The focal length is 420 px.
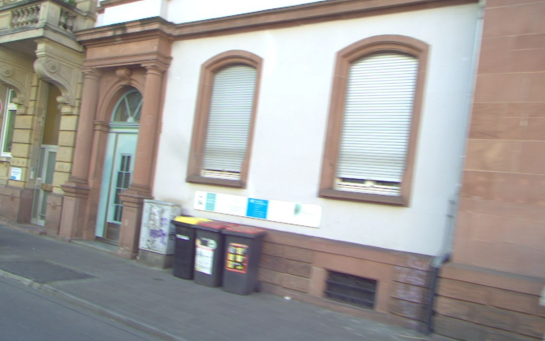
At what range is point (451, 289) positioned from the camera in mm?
5121

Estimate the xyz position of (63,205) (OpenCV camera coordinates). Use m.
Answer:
(-5.11, 0.84, 10.39)

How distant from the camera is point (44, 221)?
10768 mm

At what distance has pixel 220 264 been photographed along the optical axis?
7084mm

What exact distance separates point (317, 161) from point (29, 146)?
8.73 metres

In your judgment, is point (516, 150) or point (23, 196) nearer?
point (516, 150)

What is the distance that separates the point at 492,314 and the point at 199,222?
4.70 meters

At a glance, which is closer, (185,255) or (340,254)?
(340,254)

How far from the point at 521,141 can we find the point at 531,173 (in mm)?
390

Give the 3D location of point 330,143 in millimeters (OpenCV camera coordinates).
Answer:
(958, -420, 7017)

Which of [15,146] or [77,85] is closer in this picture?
[77,85]

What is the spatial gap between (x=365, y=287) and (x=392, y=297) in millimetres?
521

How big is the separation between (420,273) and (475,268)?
2.90ft

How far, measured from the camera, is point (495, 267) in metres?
4.99

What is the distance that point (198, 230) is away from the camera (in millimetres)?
7215

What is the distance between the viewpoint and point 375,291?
6.24 m

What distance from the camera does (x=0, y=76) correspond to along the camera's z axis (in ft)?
37.3

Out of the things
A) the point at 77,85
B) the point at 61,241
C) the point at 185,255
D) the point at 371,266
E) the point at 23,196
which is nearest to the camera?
the point at 371,266

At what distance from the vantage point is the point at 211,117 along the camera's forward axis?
8.77 m

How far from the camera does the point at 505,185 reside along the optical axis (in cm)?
508

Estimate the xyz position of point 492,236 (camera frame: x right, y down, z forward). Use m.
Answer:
(2.70, 0.78, 5.07)

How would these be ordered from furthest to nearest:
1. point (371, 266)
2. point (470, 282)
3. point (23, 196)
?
point (23, 196)
point (371, 266)
point (470, 282)

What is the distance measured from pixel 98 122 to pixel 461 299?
28.6 feet
